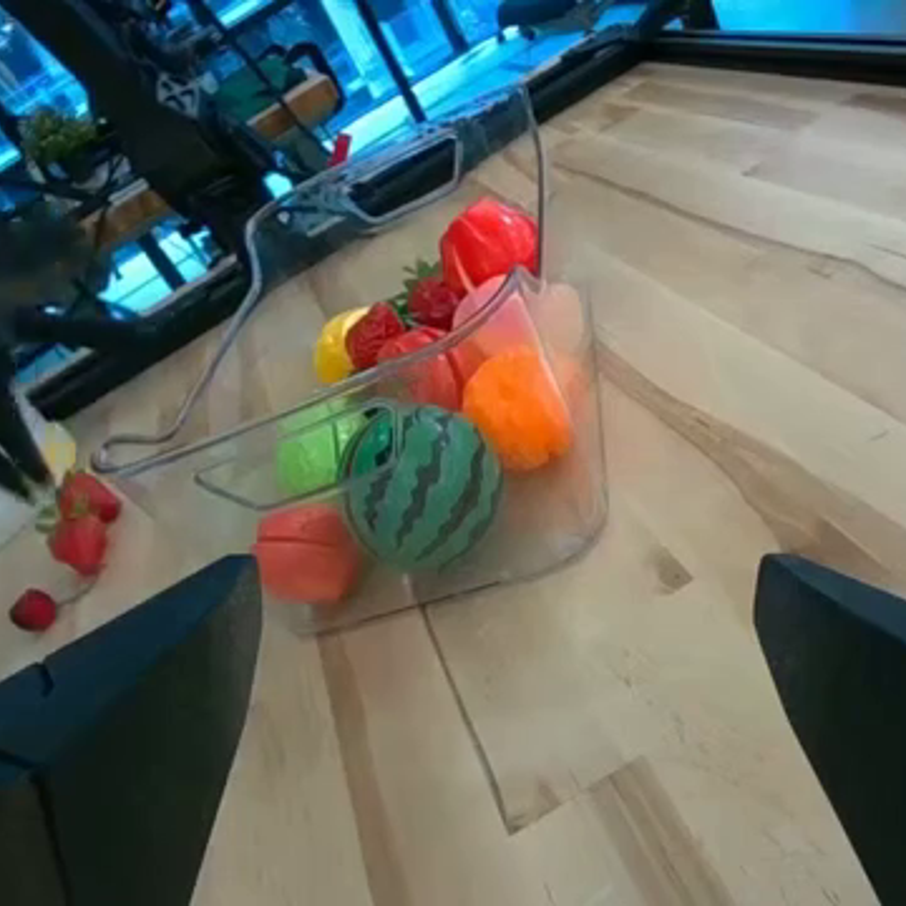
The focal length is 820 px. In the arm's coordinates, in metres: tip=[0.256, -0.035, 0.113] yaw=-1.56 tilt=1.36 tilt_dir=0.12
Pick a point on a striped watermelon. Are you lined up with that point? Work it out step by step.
Striped watermelon: pixel (421, 507)
Spot straight below the gripper: below the image
Error right in the image ≈ -0.066 m
Error up in the image ≈ 0.147 m
Image right, in the arm's axes = (cos(yaw), sin(yaw)) = (cos(-1.56), sin(-1.56)) = (0.011, -1.000)
Image up, in the arm's axes = (-sin(yaw), cos(yaw)) = (1.000, 0.011)
Move = error right × image right + error up × image up = -0.066 × (0.011, -1.000) + 0.147 × (1.000, 0.011) = (0.146, 0.068) m
New position = tip + move = (0.256, -0.035) + (0.146, 0.068) = (0.402, 0.033) m
Distance to move = √(0.146² + 0.068²) = 0.161 m
Lined up (within 0.02 m)? 0.161 ≥ 0.02, so no
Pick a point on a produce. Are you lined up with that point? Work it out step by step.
Produce: pixel (489, 240)
Spot straight below the gripper: below the image
Error right in the image ≈ -0.026 m
Error up in the image ≈ 0.330 m
Image right, in the arm's axes = (cos(yaw), sin(yaw)) = (cos(-1.56), sin(-1.56)) = (0.011, -1.000)
Image up, in the arm's axes = (-sin(yaw), cos(yaw)) = (1.000, 0.011)
Move = error right × image right + error up × image up = -0.026 × (0.011, -1.000) + 0.330 × (1.000, 0.011) = (0.330, 0.030) m
New position = tip + move = (0.256, -0.035) + (0.330, 0.030) = (0.586, -0.005) m
Distance to move = √(0.330² + 0.030²) = 0.331 m
Lined up (within 0.02 m)? 0.331 ≥ 0.02, so no
